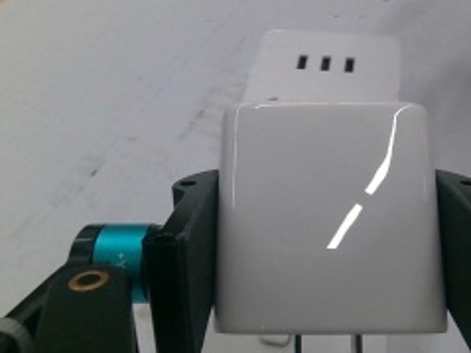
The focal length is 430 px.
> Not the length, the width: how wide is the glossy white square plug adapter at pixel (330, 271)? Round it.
~4 cm
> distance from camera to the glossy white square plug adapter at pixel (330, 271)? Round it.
~8 cm
